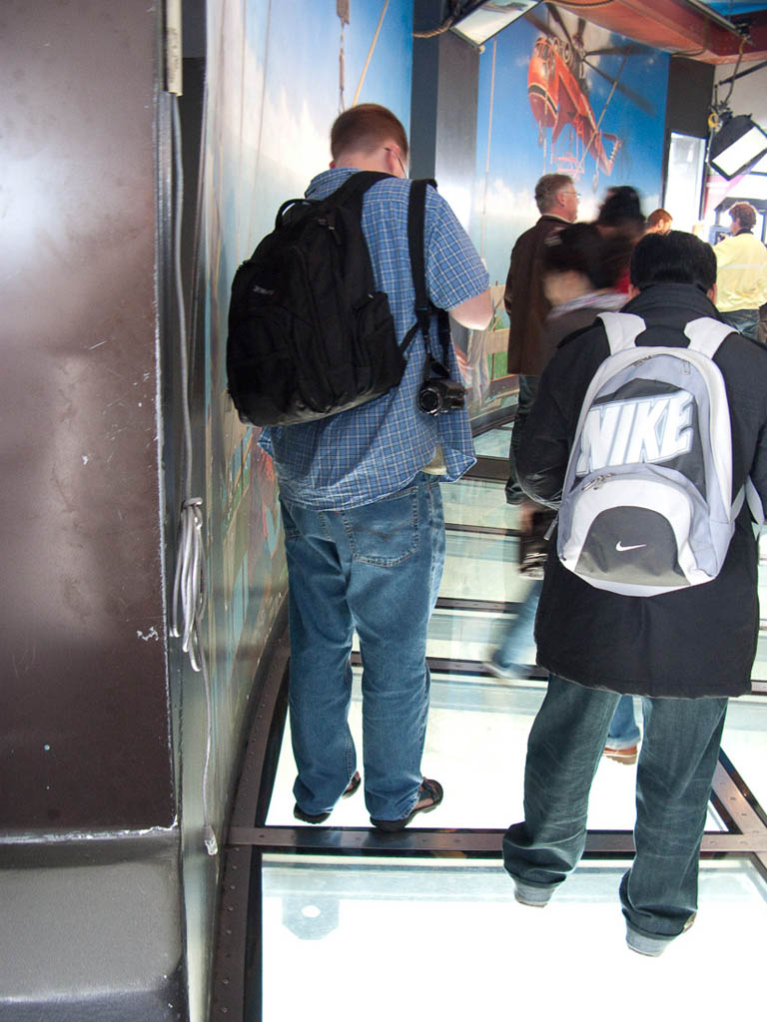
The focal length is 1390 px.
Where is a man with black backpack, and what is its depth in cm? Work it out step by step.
Position in the image: (378, 507)
Edge pixels: (322, 818), (402, 129)
Span in pixels = sqrt((402 - 322)**2 + (818 - 129)**2) = 694 px
Real span ~ 169.9 cm
Depth = focal length * real span / span in pixels = 1390 * 169.9 / 694 = 340.3 cm
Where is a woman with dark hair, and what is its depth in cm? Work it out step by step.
Position in the image: (569, 311)
Edge pixels: (573, 226), (606, 754)
Span in pixels = sqrt((606 - 573)**2 + (754 - 226)**2) = 529 px
Real span ~ 150.1 cm
Depth = focal length * real span / span in pixels = 1390 * 150.1 / 529 = 394.4 cm
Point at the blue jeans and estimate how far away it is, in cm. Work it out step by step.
Position in the image: (391, 639)
Edge pixels: (371, 813), (374, 504)
Span in pixels = sqrt((374 - 371)**2 + (813 - 504)**2) = 309 px
Real span ~ 79.4 cm
Depth = focal length * real span / span in pixels = 1390 * 79.4 / 309 = 357.2 cm
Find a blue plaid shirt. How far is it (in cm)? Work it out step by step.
Position in the image: (393, 416)
Edge pixels: (351, 505), (430, 189)
Span in pixels = sqrt((430 - 351)**2 + (505 - 189)**2) = 326 px
Real span ~ 77.1 cm
Depth = focal length * real span / span in pixels = 1390 * 77.1 / 326 = 328.7 cm
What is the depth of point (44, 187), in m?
2.330
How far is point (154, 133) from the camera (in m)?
2.335
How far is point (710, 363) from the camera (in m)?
2.953
